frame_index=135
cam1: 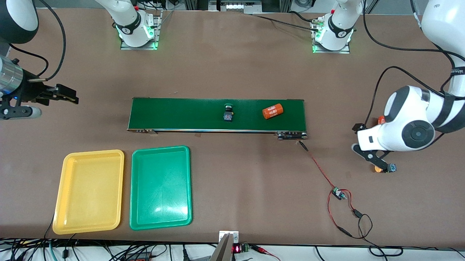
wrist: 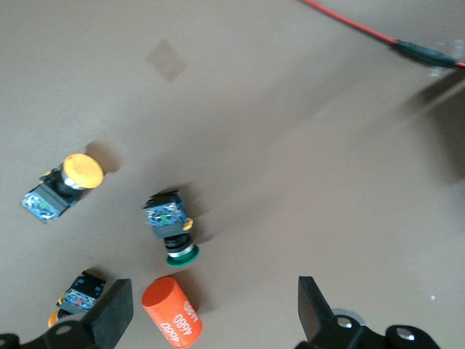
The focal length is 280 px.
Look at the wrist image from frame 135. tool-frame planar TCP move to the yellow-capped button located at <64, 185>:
155 mm left, then 45 mm up
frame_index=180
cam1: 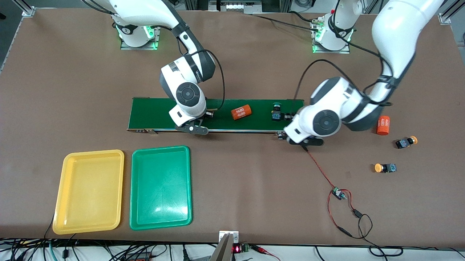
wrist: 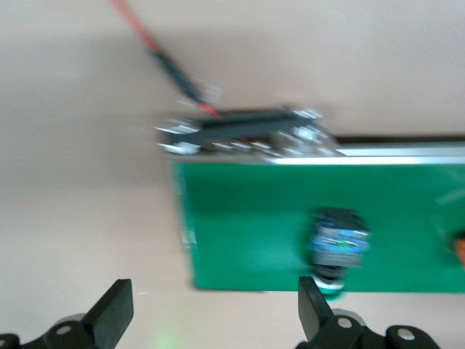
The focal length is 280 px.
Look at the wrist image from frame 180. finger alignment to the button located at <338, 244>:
97 mm right, then 0 mm up
